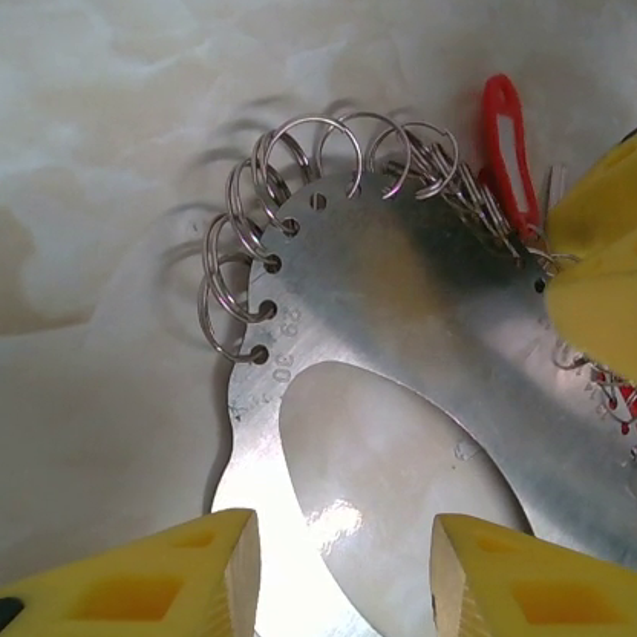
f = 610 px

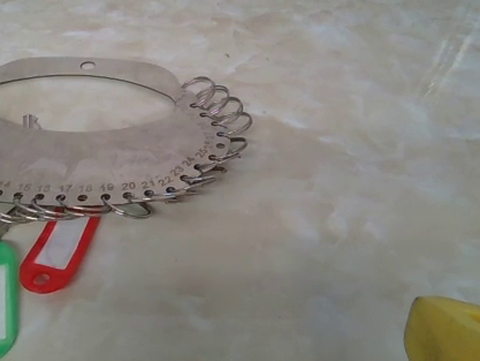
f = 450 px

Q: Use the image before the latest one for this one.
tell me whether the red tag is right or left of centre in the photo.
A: right
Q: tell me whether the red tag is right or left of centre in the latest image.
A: left
